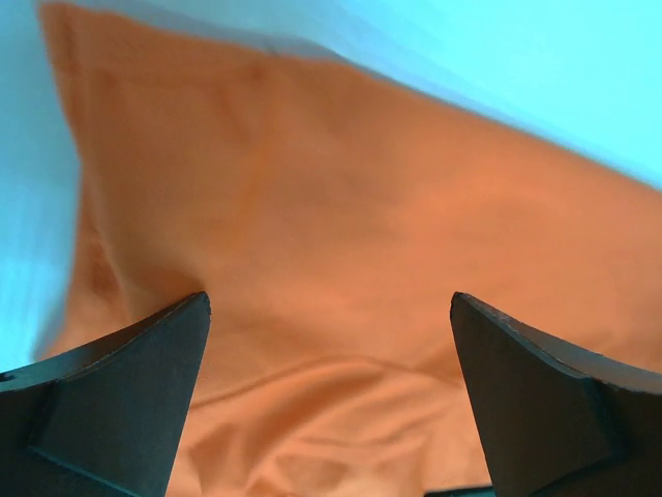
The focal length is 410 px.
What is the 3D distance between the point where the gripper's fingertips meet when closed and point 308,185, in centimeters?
4.4

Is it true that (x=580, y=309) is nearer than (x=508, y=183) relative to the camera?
No

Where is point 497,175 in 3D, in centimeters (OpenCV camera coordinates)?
(7.3, -3.5, 18.0)

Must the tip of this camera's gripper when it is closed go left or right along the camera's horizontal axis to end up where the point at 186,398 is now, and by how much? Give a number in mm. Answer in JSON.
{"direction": "left", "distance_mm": 44}

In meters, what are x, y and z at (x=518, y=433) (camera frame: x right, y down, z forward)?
(0.044, 0.042, 0.096)

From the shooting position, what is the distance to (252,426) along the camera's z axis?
0.227 meters

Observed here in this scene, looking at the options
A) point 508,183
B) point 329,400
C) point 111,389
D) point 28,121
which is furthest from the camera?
point 329,400

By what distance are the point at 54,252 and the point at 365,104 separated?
0.118m

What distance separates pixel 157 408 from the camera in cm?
10.6

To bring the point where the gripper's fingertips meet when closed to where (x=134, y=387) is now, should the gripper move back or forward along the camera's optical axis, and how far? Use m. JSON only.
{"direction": "back", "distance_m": 0.056}

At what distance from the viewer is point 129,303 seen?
155mm

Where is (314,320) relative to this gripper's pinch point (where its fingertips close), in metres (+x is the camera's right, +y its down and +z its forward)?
(-0.008, 0.015, 0.048)

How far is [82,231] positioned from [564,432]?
0.148 metres

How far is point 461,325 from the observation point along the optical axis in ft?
0.453

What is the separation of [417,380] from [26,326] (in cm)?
20.6

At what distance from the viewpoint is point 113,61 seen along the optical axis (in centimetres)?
11.0

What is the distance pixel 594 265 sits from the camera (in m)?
0.246

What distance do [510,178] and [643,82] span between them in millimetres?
69

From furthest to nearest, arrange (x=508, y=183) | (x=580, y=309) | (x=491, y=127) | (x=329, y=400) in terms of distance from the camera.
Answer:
(x=580, y=309), (x=329, y=400), (x=508, y=183), (x=491, y=127)

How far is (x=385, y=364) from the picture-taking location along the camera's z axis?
0.779ft

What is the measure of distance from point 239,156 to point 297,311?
0.081 meters

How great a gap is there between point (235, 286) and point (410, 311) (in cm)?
9.5

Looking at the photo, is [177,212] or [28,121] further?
[177,212]

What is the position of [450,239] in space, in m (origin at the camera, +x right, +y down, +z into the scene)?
(0.056, -0.007, 0.194)

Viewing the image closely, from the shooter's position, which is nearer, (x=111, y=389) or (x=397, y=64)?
(x=111, y=389)

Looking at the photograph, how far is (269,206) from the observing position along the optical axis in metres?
0.153

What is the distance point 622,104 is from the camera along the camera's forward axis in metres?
0.179
